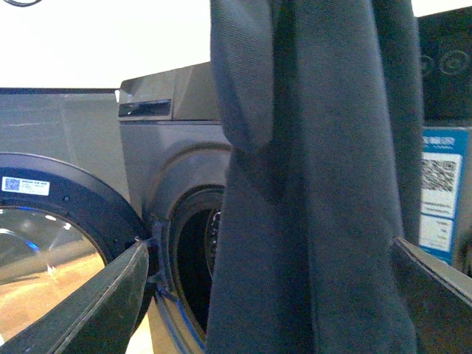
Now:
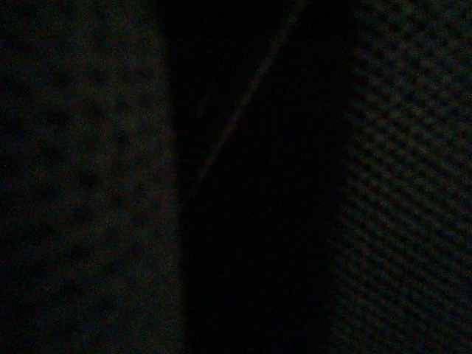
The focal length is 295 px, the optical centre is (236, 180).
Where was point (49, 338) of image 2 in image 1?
on the gripper
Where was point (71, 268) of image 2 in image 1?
on the gripper
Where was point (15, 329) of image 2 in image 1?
on the gripper
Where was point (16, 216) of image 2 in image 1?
on the gripper
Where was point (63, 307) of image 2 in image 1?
on the gripper
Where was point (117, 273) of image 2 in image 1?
on the gripper
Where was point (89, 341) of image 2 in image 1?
on the gripper
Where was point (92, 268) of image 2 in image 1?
on the gripper
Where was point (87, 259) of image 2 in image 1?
on the gripper
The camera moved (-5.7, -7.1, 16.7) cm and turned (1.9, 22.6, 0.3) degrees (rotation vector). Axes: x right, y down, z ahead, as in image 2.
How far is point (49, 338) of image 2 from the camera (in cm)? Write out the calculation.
Same point in image 1: it moves with the camera, so can't triangulate
Depth ~ 2.4 cm
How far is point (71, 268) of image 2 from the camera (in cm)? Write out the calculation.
Same point in image 1: it moves with the camera, so can't triangulate
Depth ~ 2.5 cm
